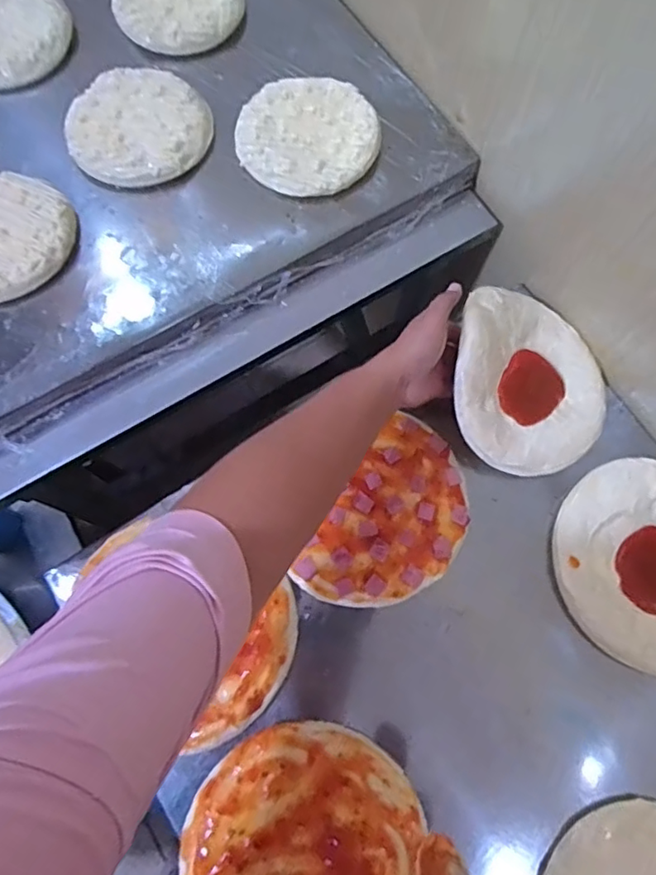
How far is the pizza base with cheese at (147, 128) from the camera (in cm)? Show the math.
Edge pixels: (63, 128), (214, 128)
Physical size: about 16.0 cm
Size in pixels = 214 - 63 = 151 px
Focal length: about 570 px
Distance = focal length * physical size / size in pixels = 570 * 16.0 / 151 = 60.4 cm
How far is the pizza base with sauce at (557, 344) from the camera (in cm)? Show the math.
Edge pixels: (520, 292), (520, 477)
Physical size: about 18.8 cm
Size in pixels = 477 - 292 = 185 px
Distance = focal length * physical size / size in pixels = 570 * 18.8 / 185 = 57.9 cm
